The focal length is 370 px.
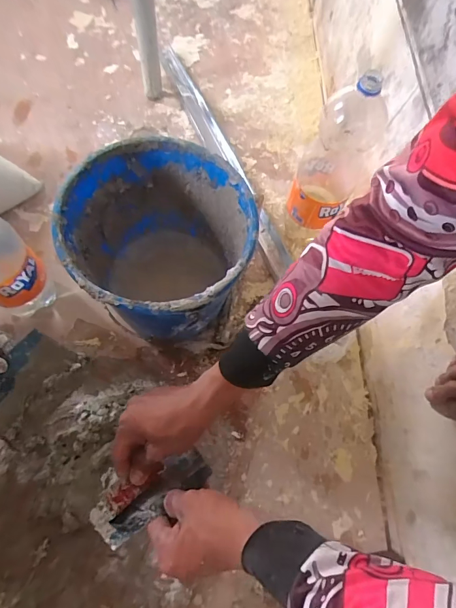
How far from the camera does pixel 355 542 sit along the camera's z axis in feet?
1.910

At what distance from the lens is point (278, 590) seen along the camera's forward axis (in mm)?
281

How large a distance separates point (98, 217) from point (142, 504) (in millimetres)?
407

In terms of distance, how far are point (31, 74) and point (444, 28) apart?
891mm

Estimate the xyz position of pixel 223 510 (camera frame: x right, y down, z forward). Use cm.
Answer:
(-0.4, 18.7, 33.4)

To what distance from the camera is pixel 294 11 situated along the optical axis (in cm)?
106.2

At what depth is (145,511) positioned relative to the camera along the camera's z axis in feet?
1.321

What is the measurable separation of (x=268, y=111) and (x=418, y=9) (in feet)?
1.294

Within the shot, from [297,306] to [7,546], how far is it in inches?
22.35

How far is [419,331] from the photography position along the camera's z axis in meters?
0.534

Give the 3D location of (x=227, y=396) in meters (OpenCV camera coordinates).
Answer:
(-0.001, 0.092, 0.366)

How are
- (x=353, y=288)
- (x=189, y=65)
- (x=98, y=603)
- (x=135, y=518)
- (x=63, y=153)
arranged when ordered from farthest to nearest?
1. (x=189, y=65)
2. (x=63, y=153)
3. (x=98, y=603)
4. (x=135, y=518)
5. (x=353, y=288)

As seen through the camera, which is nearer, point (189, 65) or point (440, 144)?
point (440, 144)

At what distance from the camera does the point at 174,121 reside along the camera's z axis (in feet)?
2.838

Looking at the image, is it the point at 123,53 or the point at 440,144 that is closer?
the point at 440,144

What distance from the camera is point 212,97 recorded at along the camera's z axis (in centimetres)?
91.1

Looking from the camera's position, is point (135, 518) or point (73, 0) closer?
point (135, 518)

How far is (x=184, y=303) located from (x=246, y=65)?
2.680 feet

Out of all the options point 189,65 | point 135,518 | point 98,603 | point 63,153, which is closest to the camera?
point 135,518

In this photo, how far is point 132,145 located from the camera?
0.514 m

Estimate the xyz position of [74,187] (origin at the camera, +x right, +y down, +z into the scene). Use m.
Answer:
(-0.203, -0.155, 0.490)

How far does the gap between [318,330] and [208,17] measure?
1114mm

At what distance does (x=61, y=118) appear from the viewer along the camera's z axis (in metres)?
0.848
